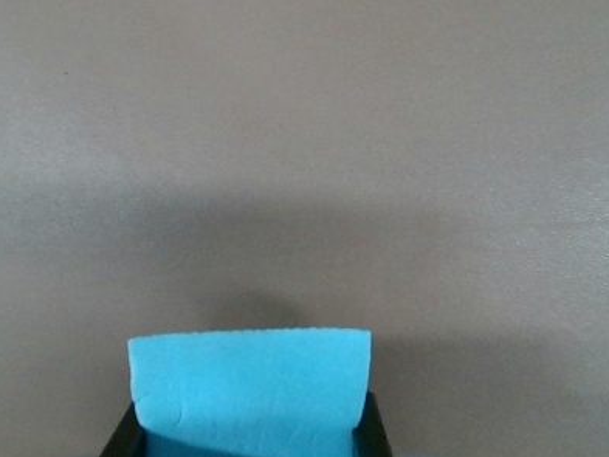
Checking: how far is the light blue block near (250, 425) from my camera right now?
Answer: 137 millimeters.
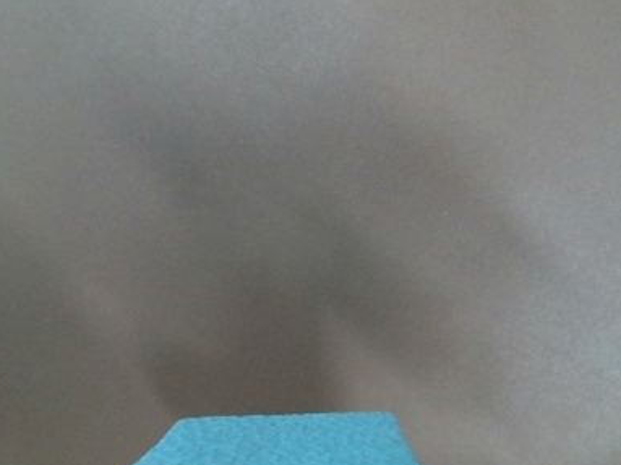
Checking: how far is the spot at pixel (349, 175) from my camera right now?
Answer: 250 millimeters.
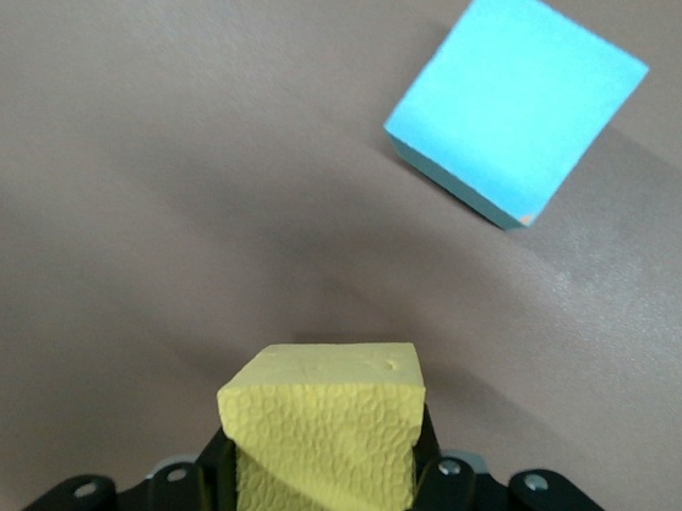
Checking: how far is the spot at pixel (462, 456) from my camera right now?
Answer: 117 millimeters.
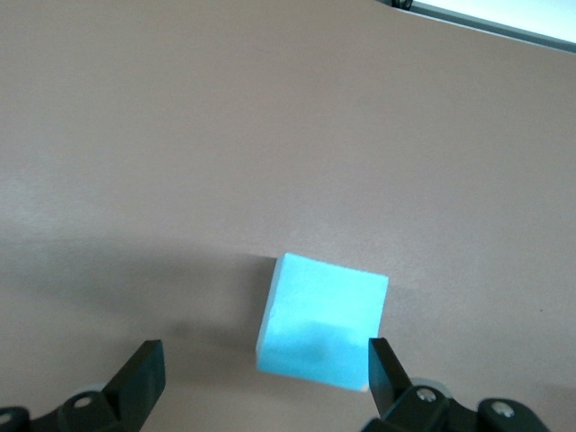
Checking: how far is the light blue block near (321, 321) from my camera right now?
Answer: 185 millimeters.
